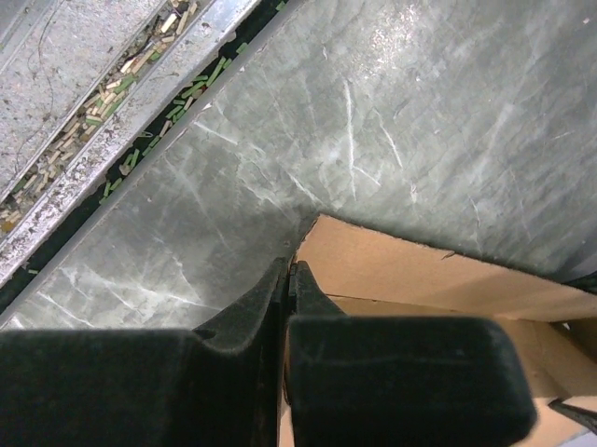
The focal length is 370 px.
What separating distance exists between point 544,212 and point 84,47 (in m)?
0.229

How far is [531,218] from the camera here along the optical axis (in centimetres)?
20.6

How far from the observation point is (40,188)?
14.2cm

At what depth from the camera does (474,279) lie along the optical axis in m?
0.214

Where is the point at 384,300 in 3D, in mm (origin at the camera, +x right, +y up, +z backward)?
(45, -46, -210)

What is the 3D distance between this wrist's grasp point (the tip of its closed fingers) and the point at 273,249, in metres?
0.031

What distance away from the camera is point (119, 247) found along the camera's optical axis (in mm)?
158

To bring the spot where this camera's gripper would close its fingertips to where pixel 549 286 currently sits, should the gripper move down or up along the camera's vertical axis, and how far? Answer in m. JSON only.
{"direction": "down", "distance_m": 0.025}

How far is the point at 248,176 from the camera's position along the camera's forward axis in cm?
15.1

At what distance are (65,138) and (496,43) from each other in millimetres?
166

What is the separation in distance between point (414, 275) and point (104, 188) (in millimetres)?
159

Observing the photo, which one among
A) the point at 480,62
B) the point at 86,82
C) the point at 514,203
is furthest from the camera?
the point at 514,203

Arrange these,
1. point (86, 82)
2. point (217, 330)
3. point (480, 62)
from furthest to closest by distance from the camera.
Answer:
point (480, 62), point (86, 82), point (217, 330)

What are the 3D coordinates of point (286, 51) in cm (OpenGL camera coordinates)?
(-0.6, 5.8, -12.5)

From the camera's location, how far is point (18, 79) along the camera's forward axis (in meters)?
0.112

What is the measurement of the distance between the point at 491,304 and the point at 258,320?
0.666 ft

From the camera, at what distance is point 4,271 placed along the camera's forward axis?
0.497 feet

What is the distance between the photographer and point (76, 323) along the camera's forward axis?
0.589ft

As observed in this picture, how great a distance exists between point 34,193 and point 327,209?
4.74 inches

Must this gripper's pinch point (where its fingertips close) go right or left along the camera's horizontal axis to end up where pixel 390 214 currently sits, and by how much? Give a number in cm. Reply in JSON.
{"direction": "right", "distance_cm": 4.5}

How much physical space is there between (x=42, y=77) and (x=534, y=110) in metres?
0.190

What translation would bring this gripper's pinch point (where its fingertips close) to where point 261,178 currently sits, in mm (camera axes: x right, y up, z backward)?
(-15, 34, -3)

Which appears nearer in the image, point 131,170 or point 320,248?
point 131,170

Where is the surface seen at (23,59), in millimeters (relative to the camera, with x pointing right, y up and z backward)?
(-85, 49, -109)

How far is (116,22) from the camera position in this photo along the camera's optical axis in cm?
10.8

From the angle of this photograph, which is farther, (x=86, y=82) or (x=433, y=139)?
(x=433, y=139)

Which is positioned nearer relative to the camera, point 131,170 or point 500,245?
point 131,170
